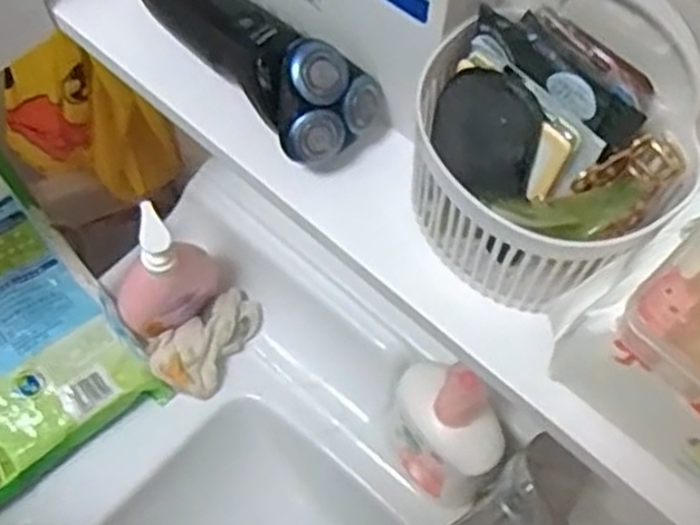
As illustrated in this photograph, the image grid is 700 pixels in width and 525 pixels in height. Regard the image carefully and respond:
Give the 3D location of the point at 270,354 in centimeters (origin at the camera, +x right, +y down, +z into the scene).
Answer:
(-7.2, 8.4, 77.2)

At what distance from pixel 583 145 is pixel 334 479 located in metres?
0.459

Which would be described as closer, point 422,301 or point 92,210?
point 422,301

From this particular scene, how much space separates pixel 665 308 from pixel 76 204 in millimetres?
664

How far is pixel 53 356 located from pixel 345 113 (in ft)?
1.332

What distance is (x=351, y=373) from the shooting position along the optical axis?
2.495ft

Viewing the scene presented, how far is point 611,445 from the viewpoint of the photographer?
0.401m

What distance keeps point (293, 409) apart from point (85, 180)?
310 millimetres

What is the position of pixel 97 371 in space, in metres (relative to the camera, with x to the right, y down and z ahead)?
(-0.212, 0.092, 0.709)

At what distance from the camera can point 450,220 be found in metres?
0.401

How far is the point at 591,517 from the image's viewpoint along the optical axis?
2.323 ft

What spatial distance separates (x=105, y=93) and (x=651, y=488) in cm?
57.2

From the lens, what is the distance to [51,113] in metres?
0.800

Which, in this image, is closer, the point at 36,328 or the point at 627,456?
the point at 627,456

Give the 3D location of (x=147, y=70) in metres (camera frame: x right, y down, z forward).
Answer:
(-0.111, -0.105, 0.467)

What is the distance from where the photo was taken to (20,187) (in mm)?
765

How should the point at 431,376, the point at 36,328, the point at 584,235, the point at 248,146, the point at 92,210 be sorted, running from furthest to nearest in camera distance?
the point at 92,210 > the point at 36,328 > the point at 431,376 > the point at 248,146 > the point at 584,235

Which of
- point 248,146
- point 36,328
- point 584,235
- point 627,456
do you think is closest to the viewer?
point 584,235

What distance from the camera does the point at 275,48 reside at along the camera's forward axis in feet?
1.388

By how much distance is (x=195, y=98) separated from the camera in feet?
1.511

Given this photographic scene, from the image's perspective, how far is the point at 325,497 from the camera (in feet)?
2.402

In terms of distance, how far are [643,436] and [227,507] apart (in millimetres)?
457

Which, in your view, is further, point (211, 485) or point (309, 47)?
point (211, 485)
